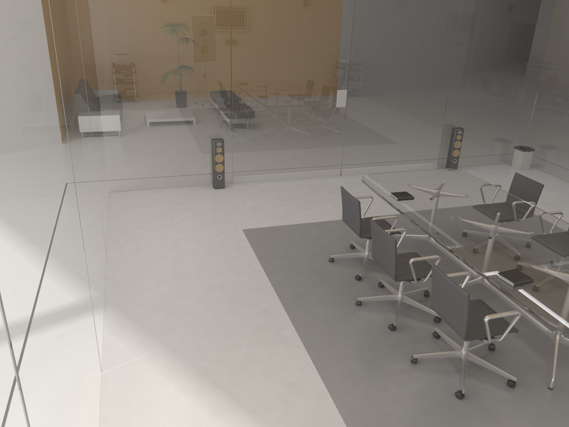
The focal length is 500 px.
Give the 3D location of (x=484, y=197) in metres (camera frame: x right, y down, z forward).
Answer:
(2.03, -0.17, 5.10)

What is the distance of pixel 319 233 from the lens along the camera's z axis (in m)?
5.87

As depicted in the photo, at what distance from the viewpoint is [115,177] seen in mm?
6808

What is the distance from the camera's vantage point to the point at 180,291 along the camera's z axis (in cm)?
463

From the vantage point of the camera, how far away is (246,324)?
13.8 ft

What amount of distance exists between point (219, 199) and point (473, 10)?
466 centimetres

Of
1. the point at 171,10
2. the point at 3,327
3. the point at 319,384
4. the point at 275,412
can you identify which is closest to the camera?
the point at 3,327

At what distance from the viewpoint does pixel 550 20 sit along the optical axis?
7.86m

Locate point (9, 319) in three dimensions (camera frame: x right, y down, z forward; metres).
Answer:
(-0.72, 0.28, 1.31)

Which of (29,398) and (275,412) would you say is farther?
(275,412)

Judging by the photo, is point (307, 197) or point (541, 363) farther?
point (307, 197)

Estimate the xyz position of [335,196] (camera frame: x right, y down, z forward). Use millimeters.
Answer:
(705, -236, 6996)

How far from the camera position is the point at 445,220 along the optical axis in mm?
4510

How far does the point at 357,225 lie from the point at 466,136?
4.33m

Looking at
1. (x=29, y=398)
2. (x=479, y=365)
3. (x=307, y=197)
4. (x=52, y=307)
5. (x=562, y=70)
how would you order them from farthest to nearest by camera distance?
(x=562, y=70) → (x=307, y=197) → (x=479, y=365) → (x=52, y=307) → (x=29, y=398)

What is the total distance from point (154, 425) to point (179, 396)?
11.2 inches

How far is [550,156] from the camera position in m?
8.19

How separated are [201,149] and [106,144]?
126cm

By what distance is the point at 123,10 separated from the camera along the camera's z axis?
19.9 feet

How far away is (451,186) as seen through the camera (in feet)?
17.6

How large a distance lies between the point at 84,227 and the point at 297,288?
2.10 m

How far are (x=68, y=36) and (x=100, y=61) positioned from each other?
2974mm

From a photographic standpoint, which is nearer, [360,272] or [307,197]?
[360,272]
